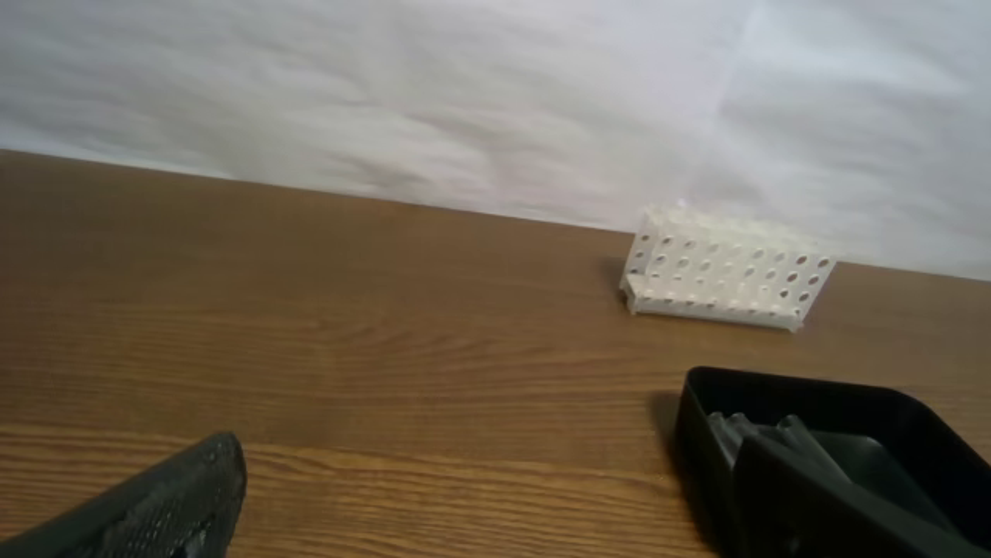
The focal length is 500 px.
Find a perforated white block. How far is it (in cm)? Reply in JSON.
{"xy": [731, 270], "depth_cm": 47.2}
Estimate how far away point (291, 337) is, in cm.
37.9
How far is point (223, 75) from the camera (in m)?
0.548
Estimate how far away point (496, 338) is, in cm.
41.8
